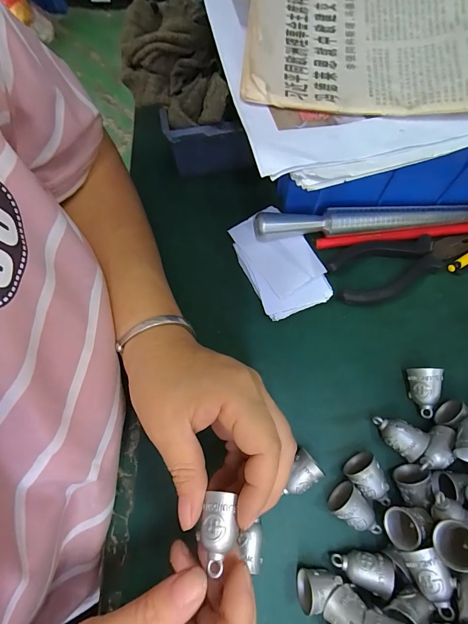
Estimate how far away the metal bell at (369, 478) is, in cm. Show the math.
Edges: (348, 460), (389, 504)
Actual size: about 4.3 cm
Size in pixels = sqrt((389 - 348)^2 + (504 - 460)^2) = 60 px
Focal length: about 320 px
Distance from the camera = focal length * actual size / size in pixels = 320 * 4.3 / 60 = 22.9 cm
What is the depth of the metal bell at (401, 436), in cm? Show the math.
Edges: (371, 419), (426, 449)
Actual size: about 4.6 cm
Size in pixels = sqrt((426 - 371)^2 + (449 - 419)^2) = 63 px
Distance from the camera = focal length * actual size / size in pixels = 320 * 4.6 / 63 = 23.4 cm
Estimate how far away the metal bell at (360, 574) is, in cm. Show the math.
Edges: (331, 554), (395, 587)
Actual size: about 4.8 cm
Size in pixels = sqrt((395 - 331)^2 + (587 - 554)^2) = 72 px
Distance from the camera = focal length * actual size / size in pixels = 320 * 4.8 / 72 = 21.3 cm
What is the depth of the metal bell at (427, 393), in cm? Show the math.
Edges: (424, 367), (424, 419)
Actual size: about 4.0 cm
Size in pixels = 419 - 367 = 52 px
Distance from the camera = focal length * actual size / size in pixels = 320 * 4.0 / 52 = 24.6 cm
